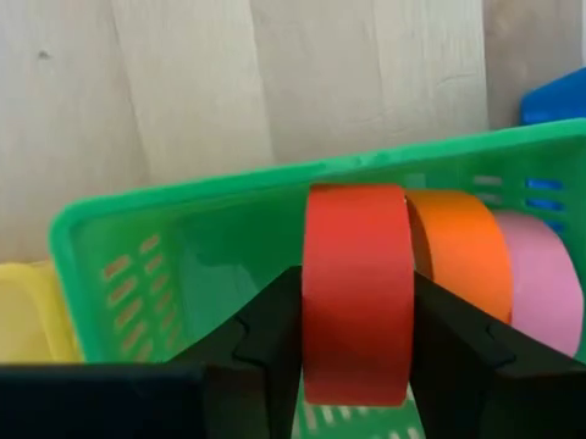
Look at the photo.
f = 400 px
Is there a red tape roll in this image?
yes
Between the green basket seen at (88, 226) and the point at (235, 139), how far is it? Roughly is fine.
about 77 millimeters
Now find how far the point at (136, 172) is from the point at (409, 379). Roughly is fine.
about 126 millimeters
I want to know how far the point at (227, 226) is from the camera. Roughly is fine.
about 160 millimeters
